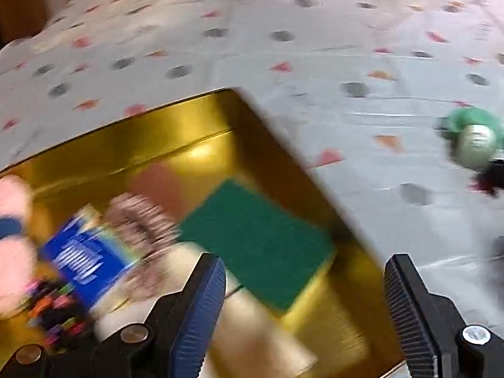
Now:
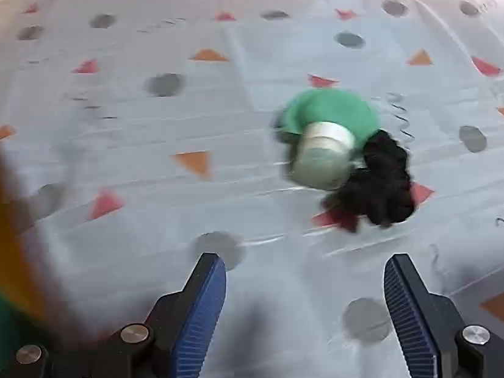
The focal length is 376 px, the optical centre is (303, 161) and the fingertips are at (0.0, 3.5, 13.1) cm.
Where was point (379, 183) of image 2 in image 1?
out of view
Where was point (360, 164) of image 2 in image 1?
[503, 152]
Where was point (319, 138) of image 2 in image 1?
[476, 134]
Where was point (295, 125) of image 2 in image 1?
[456, 127]
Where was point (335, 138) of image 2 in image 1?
[486, 135]
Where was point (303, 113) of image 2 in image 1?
[462, 119]
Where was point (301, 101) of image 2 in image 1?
[458, 112]
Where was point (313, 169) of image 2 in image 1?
[471, 153]
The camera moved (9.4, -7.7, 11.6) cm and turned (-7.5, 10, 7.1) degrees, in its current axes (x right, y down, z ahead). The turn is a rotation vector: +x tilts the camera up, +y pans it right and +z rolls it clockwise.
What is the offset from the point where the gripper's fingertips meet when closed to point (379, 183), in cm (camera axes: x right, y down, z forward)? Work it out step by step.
In image 1: out of view, so can't triangulate
Depth by eye ~ 23.0 cm
Right of the camera = (x - centre x) * depth / focal length = (379 - 303) * 23.0 / 376 = 4.6 cm
Down from the camera = (y - centre y) * depth / focal length = (183 - 161) * 23.0 / 376 = 1.3 cm
Offset = (right, down, depth) - fingertips = (4.6, 1.3, 23.0) - (0.0, 3.5, 13.1) = (4.6, -2.2, 9.9) cm
Is that point where the fingertips would close? no
